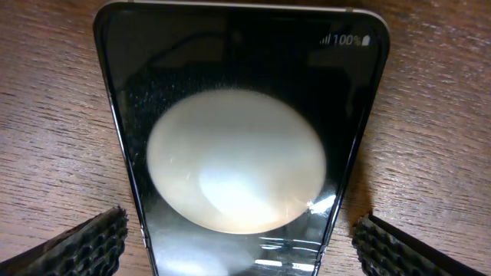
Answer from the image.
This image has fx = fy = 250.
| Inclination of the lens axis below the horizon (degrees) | 61 degrees |
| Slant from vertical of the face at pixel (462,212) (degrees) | 90 degrees |
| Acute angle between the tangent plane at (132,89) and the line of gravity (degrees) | 89 degrees |
